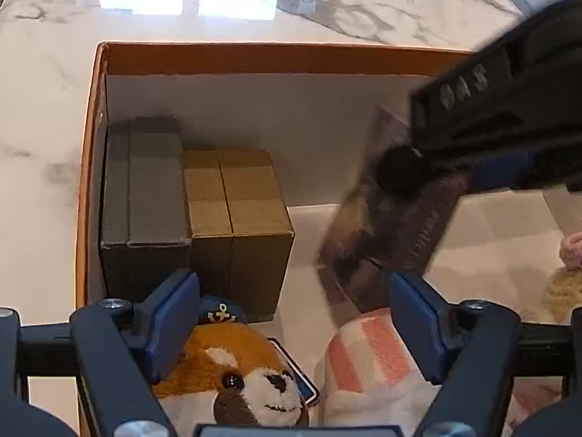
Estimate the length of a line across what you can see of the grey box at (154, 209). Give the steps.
Actual span ≈ 2.2 cm
Opposite edges: (129, 209), (186, 209)
Span in the image = 186 - 129 = 57 px
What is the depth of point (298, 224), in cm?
30.1
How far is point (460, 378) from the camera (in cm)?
7.3
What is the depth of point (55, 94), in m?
0.349
